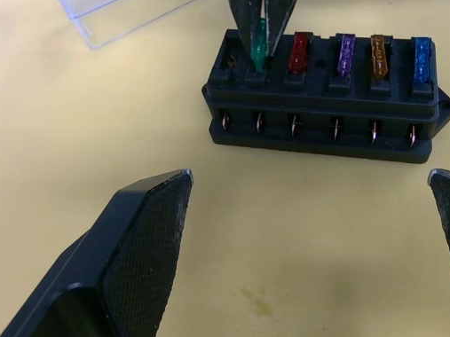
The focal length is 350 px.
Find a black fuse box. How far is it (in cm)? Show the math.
Pixel: (317, 112)
Endpoints: (323, 153), (334, 36)
Size in pixels = √((334 - 323)² + (153 - 36)²) = 118 px
Real size ≈ 5.0 cm
Depth = focal length · real size / size in pixels = 350 · 5.0 / 118 = 14.8 cm
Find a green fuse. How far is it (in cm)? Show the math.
Pixel: (259, 47)
Endpoints: (258, 23), (258, 72)
Size in pixels = 72 - 23 = 49 px
Real size ≈ 1.9 cm
Depth = focal length · real size / size in pixels = 350 · 1.9 / 49 = 13.6 cm
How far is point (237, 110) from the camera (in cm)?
14.5
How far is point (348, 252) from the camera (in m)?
0.128
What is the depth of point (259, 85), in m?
0.136
